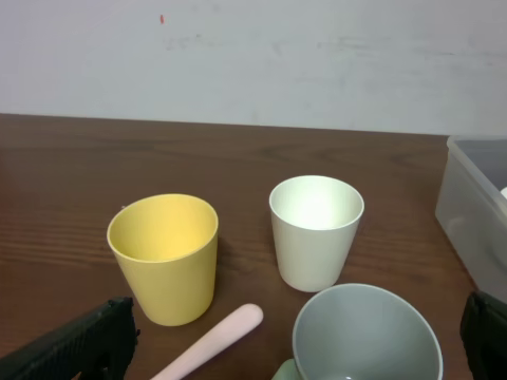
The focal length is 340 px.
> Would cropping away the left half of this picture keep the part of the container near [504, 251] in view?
yes
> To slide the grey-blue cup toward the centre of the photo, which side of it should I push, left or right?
right
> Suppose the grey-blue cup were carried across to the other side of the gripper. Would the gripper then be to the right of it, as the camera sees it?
yes
